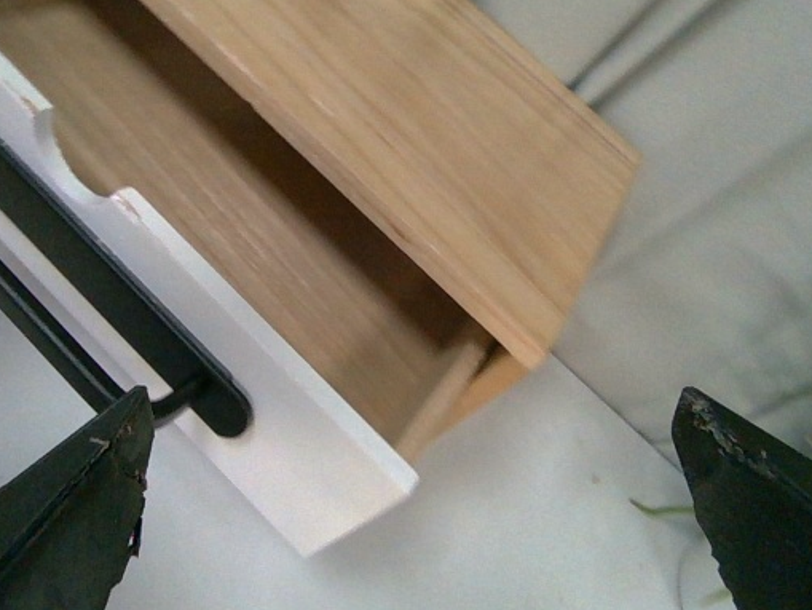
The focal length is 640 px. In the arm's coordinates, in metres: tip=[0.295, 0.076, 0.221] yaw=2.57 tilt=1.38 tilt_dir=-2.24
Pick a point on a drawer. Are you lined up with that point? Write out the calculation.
Drawer: pixel (337, 170)
Where the gripper would land if lowered straight down: (221, 574)
Offset right in the picture: about 0.020 m
Offset up in the picture: about 0.166 m
Picture right, in the arm's axes = (cos(yaw), sin(yaw)) = (cos(2.57), sin(2.57)) = (-0.841, 0.541)
Picture up, in the arm's axes = (-sin(yaw), cos(yaw)) = (-0.541, -0.841)
Move = offset right * picture right + offset up * picture up = 0.020 * (-0.841, 0.541) + 0.166 * (-0.541, -0.841) = (-0.107, -0.129) m
New position = tip + move = (0.295, 0.076) + (-0.107, -0.129) = (0.188, -0.053) m
Distance to move = sqrt((-0.107)^2 + (-0.129)^2) = 0.168 m
Lined up (within 0.02 m)? 0.168 >= 0.02, so no
